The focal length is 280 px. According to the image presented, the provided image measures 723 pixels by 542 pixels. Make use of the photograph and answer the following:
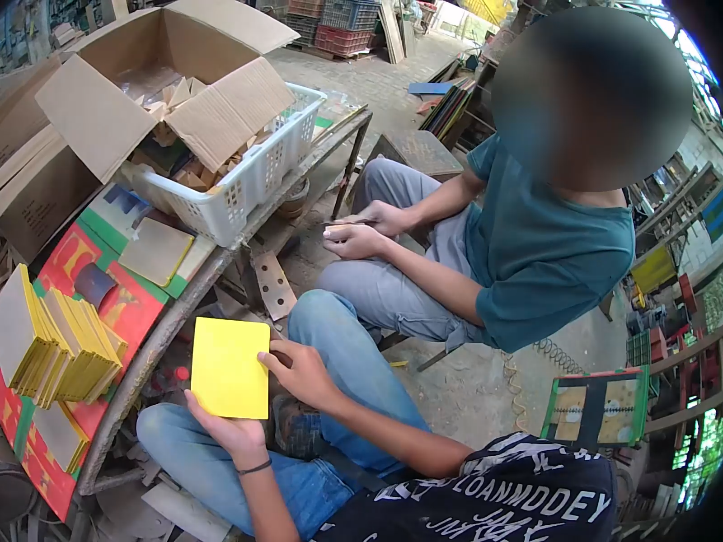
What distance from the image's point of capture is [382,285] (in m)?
0.522

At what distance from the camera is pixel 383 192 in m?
0.762

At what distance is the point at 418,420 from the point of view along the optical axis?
0.413m

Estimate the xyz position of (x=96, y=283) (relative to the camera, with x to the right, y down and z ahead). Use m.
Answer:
(-0.507, 0.020, 0.351)

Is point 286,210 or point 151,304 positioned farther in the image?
point 286,210

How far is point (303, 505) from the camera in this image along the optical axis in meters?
0.312

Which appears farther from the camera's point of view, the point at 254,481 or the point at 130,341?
the point at 130,341

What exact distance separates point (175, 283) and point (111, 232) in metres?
0.220

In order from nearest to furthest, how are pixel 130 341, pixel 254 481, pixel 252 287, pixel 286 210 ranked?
pixel 254 481, pixel 130 341, pixel 252 287, pixel 286 210

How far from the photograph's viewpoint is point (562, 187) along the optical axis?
1.143 feet

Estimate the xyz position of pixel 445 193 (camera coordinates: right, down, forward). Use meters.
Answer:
(0.203, -0.186, 0.630)

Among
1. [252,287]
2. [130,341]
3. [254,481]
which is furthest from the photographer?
[252,287]

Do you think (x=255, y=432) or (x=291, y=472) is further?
(x=291, y=472)

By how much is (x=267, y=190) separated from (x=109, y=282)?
0.367 m

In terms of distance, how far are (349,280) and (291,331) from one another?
14.8 centimetres

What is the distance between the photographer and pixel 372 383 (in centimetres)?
40.3

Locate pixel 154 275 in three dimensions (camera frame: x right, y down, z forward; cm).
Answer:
(-36.3, 0.6, 39.3)

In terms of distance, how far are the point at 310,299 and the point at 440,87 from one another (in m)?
2.877

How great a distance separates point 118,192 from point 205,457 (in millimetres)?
593

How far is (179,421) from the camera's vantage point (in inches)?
12.61

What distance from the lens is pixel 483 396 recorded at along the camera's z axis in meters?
1.152

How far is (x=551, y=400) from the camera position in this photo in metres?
1.188

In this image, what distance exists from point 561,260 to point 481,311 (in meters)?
0.176
